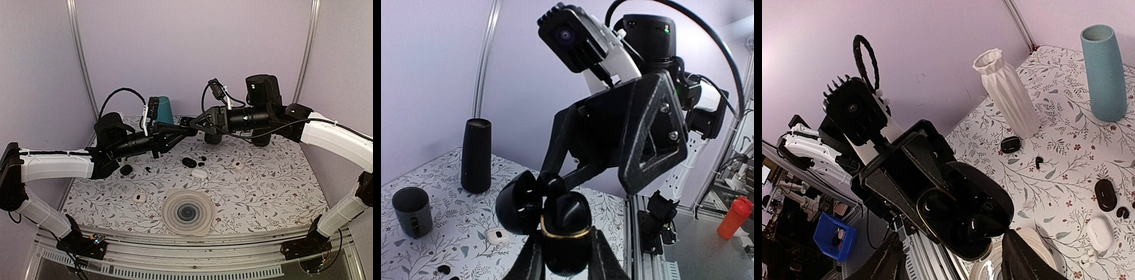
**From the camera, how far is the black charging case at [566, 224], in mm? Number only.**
73

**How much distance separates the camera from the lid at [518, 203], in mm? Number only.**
88

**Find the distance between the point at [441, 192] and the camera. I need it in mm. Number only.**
495

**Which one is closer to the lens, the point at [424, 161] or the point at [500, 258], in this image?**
point at [500, 258]

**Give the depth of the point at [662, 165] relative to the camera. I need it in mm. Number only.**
109

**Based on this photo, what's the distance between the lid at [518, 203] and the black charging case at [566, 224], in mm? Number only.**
28

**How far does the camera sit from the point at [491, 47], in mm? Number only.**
733

